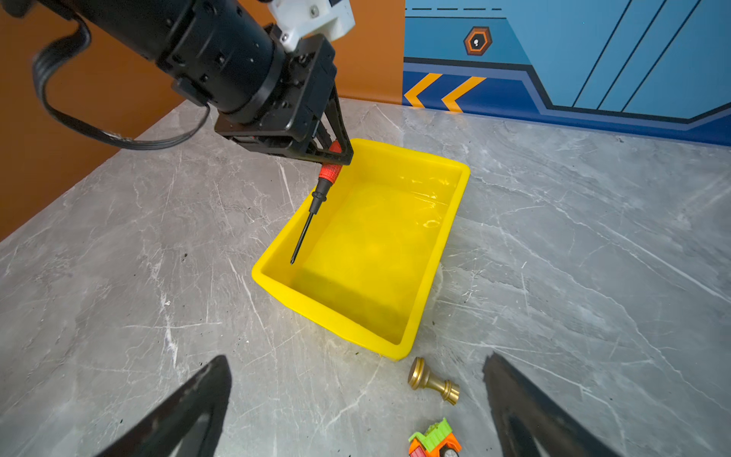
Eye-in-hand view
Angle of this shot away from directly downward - 36°
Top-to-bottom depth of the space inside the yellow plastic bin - 7 centimetres
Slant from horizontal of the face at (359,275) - 0°
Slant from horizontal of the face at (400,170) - 90°
